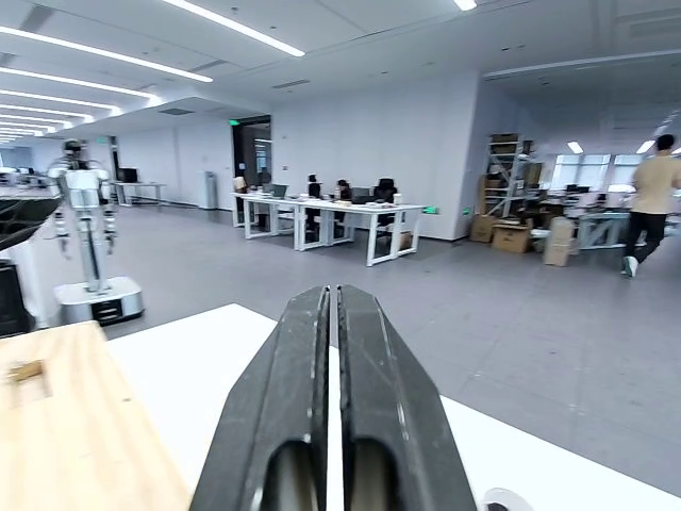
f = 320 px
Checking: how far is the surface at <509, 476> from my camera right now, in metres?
0.371 m

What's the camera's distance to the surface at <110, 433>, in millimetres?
293 mm

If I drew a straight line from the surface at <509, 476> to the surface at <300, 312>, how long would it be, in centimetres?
41.9 cm

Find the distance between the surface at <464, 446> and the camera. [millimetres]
411 mm

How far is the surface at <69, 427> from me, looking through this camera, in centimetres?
29.8 cm

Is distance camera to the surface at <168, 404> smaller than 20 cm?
no

